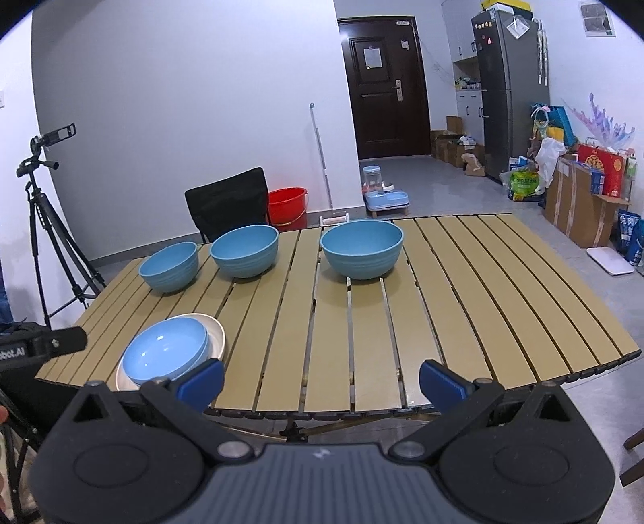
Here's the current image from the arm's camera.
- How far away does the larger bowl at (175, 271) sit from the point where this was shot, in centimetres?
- That's 55 centimetres.
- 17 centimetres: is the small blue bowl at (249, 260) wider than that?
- No
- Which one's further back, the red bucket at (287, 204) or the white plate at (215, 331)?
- The red bucket.
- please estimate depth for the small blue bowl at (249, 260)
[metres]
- 0.54 metres or so.
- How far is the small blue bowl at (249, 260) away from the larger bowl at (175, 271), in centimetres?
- Straight line: 16 centimetres.
